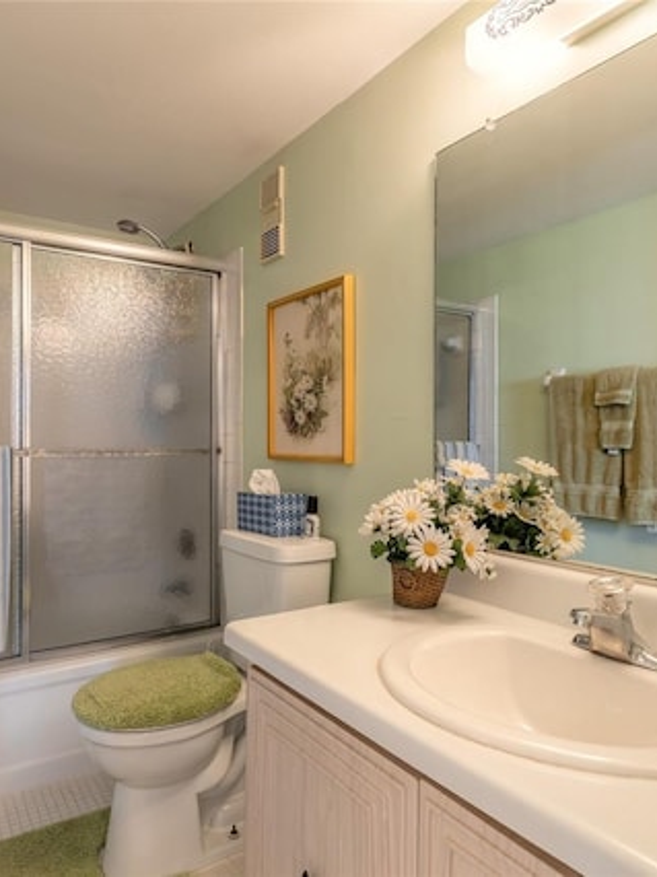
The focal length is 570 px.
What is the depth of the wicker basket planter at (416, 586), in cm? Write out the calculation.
Opposite edges: (391, 577), (448, 577)
Physical size ≈ 12.4 cm
Size in the image = 448 − 391 = 57 px
Distance = focal length × physical size / size in the image = 570 × 12.4 / 57 = 124.0 cm
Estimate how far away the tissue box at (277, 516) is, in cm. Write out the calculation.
Opposite edges: (236, 513), (307, 515)
Physical size ≈ 22.1 cm
Size in the image = √((307 − 236)² + (515 − 513)²) = 71 px
Distance = focal length × physical size / size in the image = 570 × 22.1 / 71 = 177.4 cm
